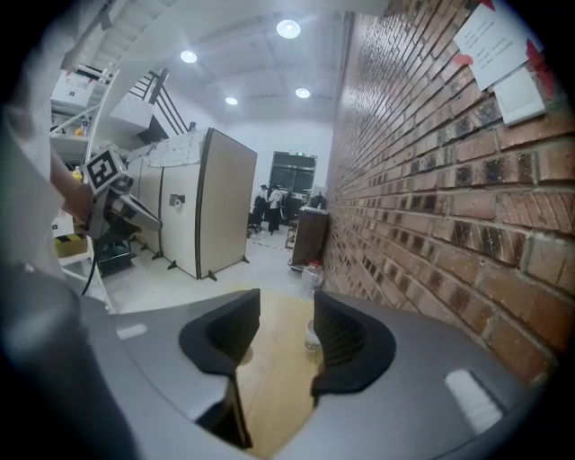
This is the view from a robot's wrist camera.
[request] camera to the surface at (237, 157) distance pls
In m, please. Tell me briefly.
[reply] Around 1.64 metres.
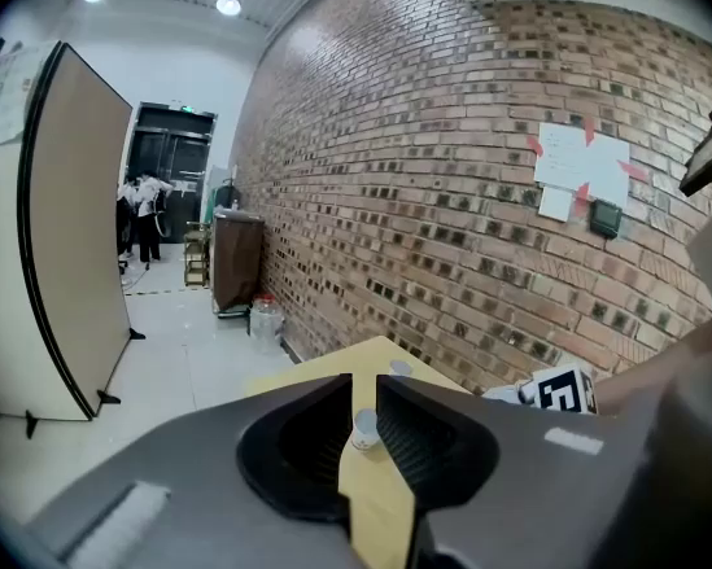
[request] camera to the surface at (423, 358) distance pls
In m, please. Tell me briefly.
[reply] Around 0.74 metres.
